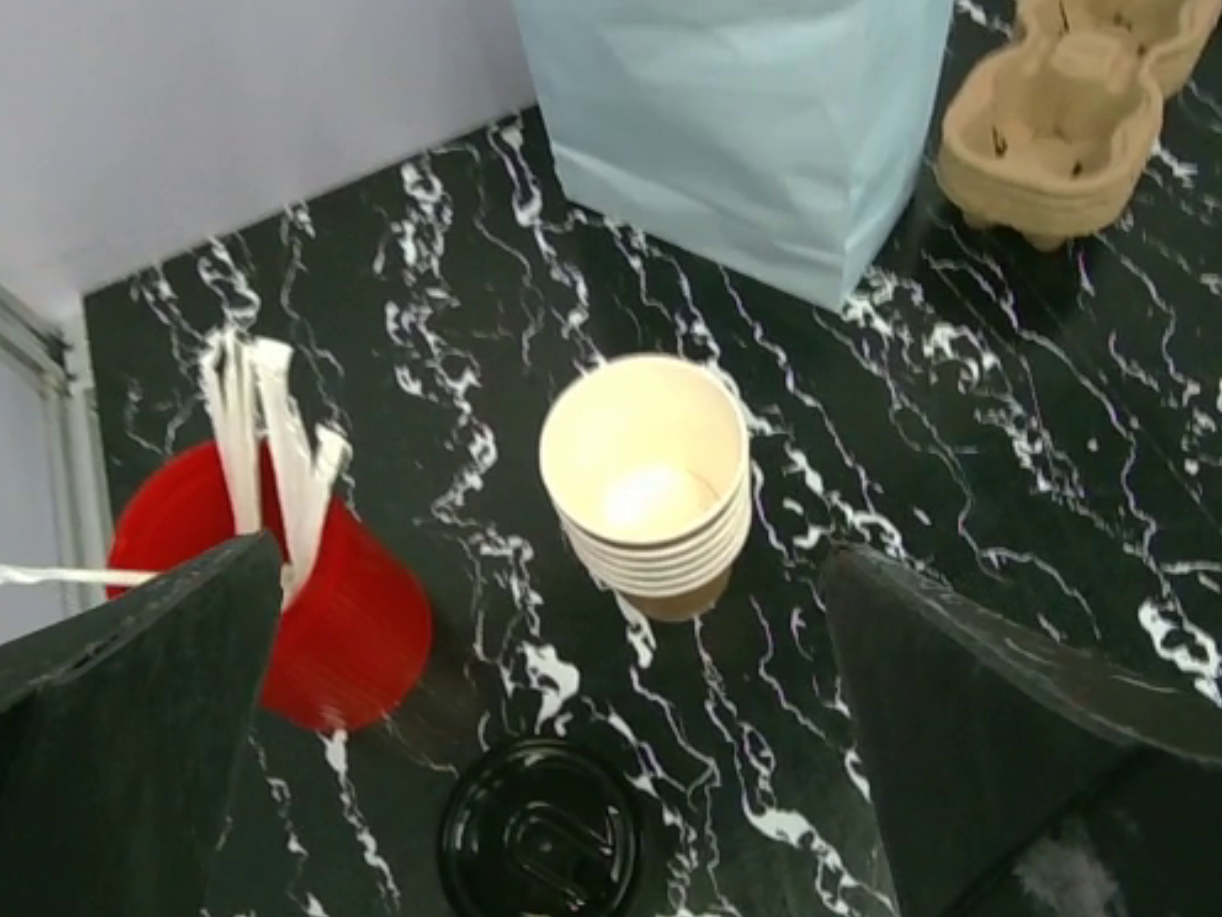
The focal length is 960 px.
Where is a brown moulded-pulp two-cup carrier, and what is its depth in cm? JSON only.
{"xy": [1055, 122], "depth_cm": 57.5}
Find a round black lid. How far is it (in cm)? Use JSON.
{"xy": [540, 831], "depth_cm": 41.7}
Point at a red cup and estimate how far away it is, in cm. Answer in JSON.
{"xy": [353, 634], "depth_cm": 45.4}
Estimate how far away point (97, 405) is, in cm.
67.4
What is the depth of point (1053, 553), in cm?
50.5
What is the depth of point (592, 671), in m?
0.523
